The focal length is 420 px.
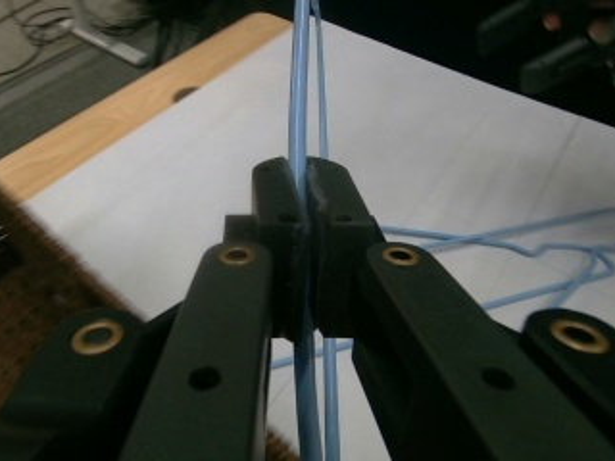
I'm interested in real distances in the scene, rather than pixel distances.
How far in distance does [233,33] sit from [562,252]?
0.526 m

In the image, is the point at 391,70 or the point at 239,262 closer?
the point at 239,262

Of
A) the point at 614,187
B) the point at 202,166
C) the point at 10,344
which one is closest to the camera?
the point at 10,344

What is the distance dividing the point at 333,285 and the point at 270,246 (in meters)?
0.016

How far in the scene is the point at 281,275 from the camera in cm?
9.0

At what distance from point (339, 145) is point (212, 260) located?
403mm

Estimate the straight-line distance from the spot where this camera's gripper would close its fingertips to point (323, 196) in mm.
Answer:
14

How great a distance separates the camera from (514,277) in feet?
1.243

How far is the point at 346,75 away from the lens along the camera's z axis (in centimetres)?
54.8

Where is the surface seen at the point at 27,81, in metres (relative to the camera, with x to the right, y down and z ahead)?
(-1.102, -0.589, 1.535)

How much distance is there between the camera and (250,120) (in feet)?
1.565

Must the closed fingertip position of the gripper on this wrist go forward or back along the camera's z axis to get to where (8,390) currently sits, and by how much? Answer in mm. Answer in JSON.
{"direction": "forward", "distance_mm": 161}

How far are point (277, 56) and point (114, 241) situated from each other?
0.347 meters

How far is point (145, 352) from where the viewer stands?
0.062 m

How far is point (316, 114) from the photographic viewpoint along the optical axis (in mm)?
495

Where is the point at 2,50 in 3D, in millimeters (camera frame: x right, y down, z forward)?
(-1298, -768, 1648)

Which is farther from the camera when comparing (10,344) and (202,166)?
(202,166)

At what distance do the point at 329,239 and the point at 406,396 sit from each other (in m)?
0.032

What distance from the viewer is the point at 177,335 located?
59 millimetres

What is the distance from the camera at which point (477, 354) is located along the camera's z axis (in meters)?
0.059

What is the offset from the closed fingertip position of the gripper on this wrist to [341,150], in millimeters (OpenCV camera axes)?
(41, -82, 351)

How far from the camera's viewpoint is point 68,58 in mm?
1656

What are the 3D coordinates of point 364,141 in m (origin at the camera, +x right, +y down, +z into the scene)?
(0.062, -0.099, 0.473)

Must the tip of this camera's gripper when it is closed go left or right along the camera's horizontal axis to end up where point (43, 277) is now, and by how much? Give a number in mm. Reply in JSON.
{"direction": "left", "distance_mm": 200}

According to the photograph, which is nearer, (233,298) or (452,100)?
(233,298)

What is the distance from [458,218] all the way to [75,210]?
36.4cm

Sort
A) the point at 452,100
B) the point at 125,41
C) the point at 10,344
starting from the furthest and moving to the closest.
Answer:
1. the point at 125,41
2. the point at 452,100
3. the point at 10,344
